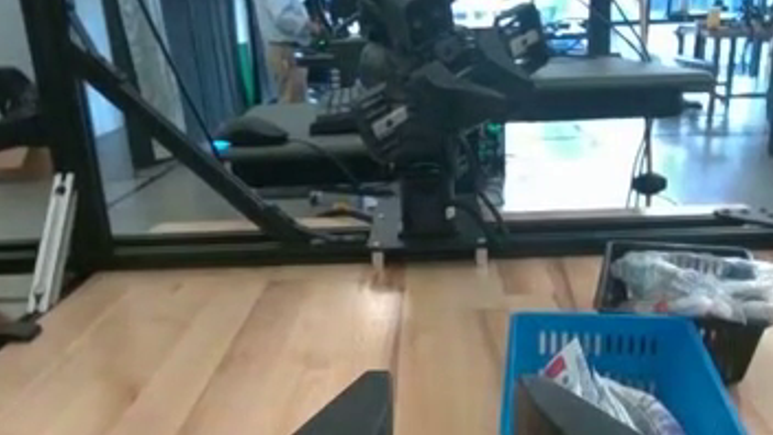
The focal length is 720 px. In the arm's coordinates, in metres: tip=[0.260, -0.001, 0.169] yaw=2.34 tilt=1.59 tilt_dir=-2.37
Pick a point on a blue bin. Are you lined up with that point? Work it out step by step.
Blue bin: at (646, 350)
Where the gripper would land if it went straight down: below the picture
Gap right in the picture ≈ 0.137 m
Gap up in the picture ≈ 0.308 m
Picture right, in the arm's axes = (cos(yaw), sin(yaw)) = (cos(2.34), sin(2.34)) = (-0.696, 0.718)
Picture up, in the arm's axes = (-sin(yaw), cos(yaw)) = (-0.718, -0.696)
Move = gap right × picture right + gap up × picture up = 0.137 × (-0.696, 0.718) + 0.308 × (-0.718, -0.696) = (-0.316, -0.116) m
Target = tip + move = (0.260, -0.001) + (-0.316, -0.116) = (-0.056, -0.117) m
Distance to move = √((-0.316)² + (-0.116)²) = 0.337 m
Lined up (within 0.02 m)? 0.337 ≥ 0.02, so no
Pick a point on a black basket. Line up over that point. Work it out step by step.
Black basket: at (734, 339)
Where the gripper would land if it went straight down: below the picture
Gap right in the picture ≈ 0.199 m
Gap up in the picture ≈ 0.324 m
Picture right, in the arm's axes = (cos(yaw), sin(yaw)) = (cos(2.34), sin(2.34)) = (-0.696, 0.718)
Picture up, in the arm's axes = (-sin(yaw), cos(yaw)) = (-0.718, -0.696)
Move = gap right × picture right + gap up × picture up = 0.199 × (-0.696, 0.718) + 0.324 × (-0.718, -0.696) = (-0.371, -0.083) m
Target = tip + move = (0.260, -0.001) + (-0.371, -0.083) = (-0.111, -0.084) m
Distance to move = √((-0.371)² + (-0.083)²) = 0.380 m
Lined up to begin with (within 0.02 m)? 0.380 ≥ 0.02, so no
